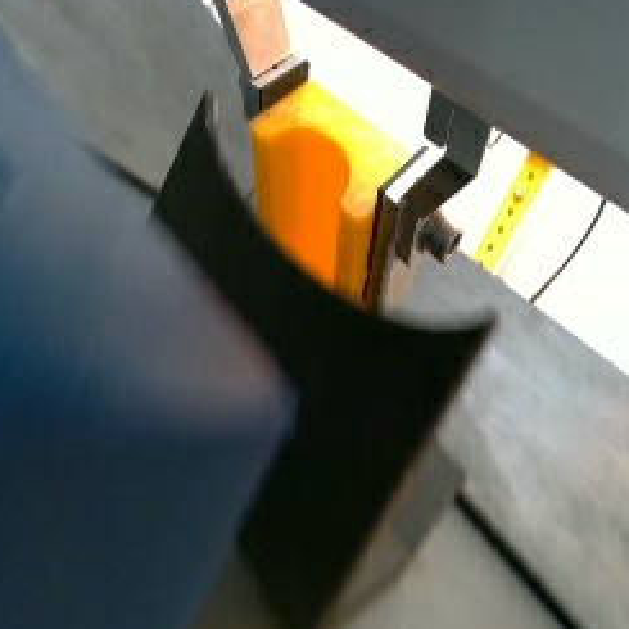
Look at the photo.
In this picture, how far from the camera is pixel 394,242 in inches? Roughly 4.2 inches.
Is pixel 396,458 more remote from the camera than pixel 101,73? No.
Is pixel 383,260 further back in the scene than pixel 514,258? No.
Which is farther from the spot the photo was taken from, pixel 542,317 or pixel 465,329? Pixel 542,317.
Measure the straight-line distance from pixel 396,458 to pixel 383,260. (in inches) Roughly 1.6 inches.
